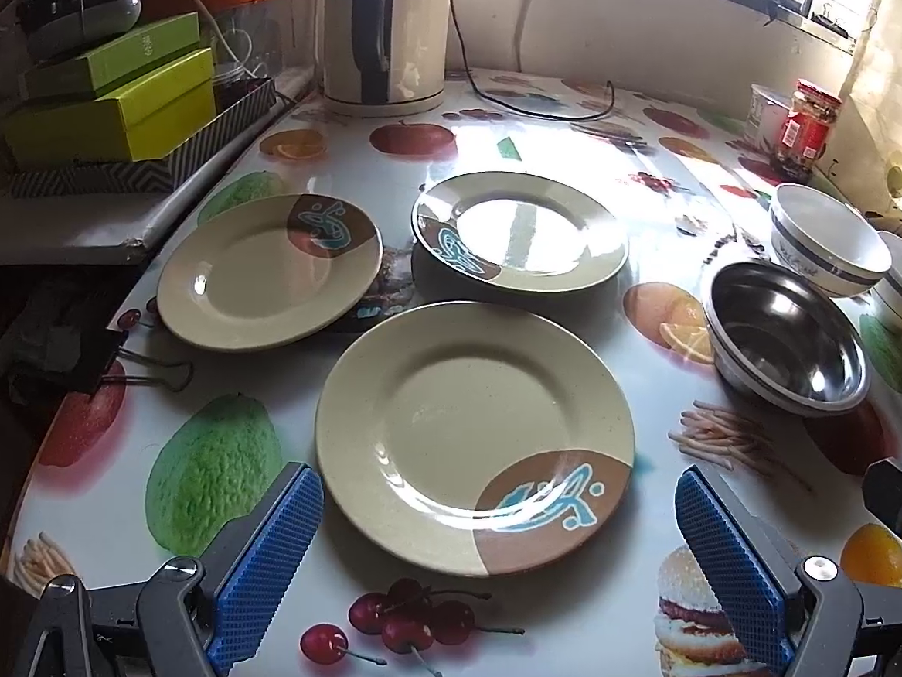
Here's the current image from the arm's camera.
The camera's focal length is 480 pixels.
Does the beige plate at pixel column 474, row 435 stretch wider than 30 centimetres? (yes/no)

No.

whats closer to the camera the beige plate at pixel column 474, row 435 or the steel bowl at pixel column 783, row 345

The beige plate.

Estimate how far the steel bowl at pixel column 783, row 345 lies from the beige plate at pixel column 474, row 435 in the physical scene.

0.221 metres.

